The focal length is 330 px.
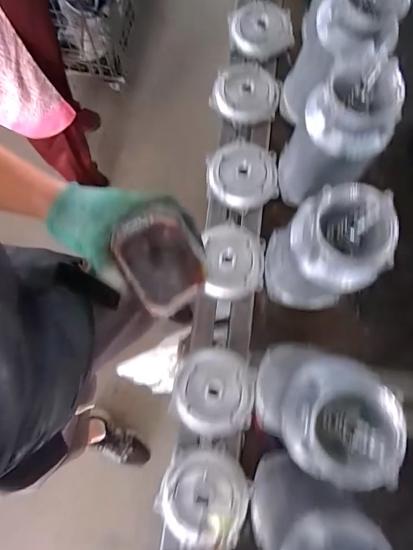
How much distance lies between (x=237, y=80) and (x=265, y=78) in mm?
54

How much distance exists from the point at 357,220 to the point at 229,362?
282mm

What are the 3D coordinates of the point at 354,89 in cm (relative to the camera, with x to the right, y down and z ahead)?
(18.5, -23.2, 41.3)

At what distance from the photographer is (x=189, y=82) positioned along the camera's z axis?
1655mm

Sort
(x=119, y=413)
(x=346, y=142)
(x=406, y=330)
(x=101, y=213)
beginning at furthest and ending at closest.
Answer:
1. (x=119, y=413)
2. (x=406, y=330)
3. (x=346, y=142)
4. (x=101, y=213)

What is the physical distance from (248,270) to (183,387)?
8.45 inches

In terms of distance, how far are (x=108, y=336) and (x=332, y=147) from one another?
44.8 cm

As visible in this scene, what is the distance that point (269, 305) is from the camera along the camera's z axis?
54.9 cm

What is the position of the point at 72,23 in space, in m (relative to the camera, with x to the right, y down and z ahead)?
(-0.527, -0.992, 1.301)

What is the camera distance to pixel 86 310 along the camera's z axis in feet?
1.710

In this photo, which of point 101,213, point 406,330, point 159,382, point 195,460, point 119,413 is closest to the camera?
point 101,213

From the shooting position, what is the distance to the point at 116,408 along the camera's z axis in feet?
4.179

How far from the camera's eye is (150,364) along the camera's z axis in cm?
107.6

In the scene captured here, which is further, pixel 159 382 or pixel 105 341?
pixel 159 382

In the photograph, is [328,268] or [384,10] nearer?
[328,268]

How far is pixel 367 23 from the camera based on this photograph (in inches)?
16.87

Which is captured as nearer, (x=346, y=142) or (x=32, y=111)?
(x=346, y=142)

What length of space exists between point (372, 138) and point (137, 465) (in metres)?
1.255

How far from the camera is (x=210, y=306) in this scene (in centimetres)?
56.6

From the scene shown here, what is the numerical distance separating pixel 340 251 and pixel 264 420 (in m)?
0.272

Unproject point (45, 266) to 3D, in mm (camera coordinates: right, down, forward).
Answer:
(-217, -12, 446)

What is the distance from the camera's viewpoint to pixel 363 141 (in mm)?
417

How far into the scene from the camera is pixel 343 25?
44.1 cm
